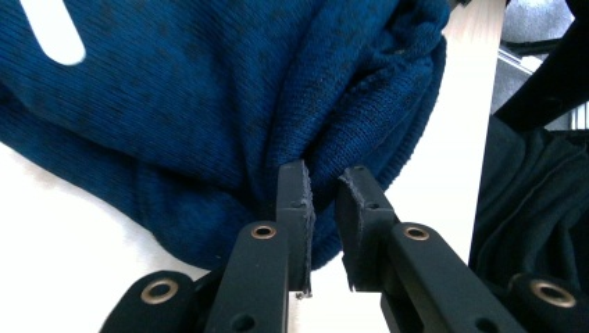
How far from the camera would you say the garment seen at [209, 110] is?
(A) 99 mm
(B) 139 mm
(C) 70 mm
A
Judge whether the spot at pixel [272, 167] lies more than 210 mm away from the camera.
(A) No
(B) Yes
A
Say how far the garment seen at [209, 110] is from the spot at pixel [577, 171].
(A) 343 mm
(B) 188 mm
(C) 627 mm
A
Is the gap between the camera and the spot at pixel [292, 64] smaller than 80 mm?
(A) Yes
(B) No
B
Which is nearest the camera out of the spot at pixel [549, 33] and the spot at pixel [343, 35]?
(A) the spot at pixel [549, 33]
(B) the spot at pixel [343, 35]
B
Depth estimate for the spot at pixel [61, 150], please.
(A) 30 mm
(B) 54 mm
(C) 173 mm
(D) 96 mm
D
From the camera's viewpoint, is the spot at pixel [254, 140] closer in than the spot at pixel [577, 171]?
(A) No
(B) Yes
B
